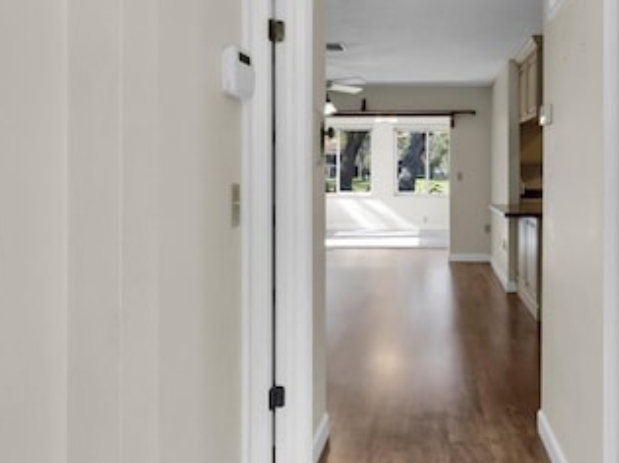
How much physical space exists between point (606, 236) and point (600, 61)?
56cm

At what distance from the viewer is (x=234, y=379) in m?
1.78

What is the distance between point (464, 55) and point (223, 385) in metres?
5.54

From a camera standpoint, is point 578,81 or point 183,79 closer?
point 183,79

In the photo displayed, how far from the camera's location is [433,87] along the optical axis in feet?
29.0

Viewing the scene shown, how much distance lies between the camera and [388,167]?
1214 cm

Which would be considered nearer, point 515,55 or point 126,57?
point 126,57

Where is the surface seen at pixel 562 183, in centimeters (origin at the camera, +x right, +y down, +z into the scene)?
(103, -19, 251)

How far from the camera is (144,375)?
1.14 meters

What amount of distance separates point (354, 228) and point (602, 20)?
10503 mm

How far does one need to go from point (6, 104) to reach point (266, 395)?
2010 mm

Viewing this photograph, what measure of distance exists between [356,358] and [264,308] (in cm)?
193

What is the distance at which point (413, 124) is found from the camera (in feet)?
38.9

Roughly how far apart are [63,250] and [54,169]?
12 centimetres

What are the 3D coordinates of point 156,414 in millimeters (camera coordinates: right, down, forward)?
(-255, 311, 1186)

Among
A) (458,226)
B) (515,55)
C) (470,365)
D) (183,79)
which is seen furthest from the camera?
(458,226)

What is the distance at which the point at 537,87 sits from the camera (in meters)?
5.30

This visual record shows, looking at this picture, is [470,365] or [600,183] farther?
[470,365]

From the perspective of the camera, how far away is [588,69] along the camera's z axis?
205 cm

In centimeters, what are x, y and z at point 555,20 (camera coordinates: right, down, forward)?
(105, -90, 260)

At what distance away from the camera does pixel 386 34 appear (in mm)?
5424

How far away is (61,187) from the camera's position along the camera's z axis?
993 mm

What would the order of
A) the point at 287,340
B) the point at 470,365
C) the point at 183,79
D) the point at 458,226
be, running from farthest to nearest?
the point at 458,226 > the point at 470,365 > the point at 287,340 > the point at 183,79
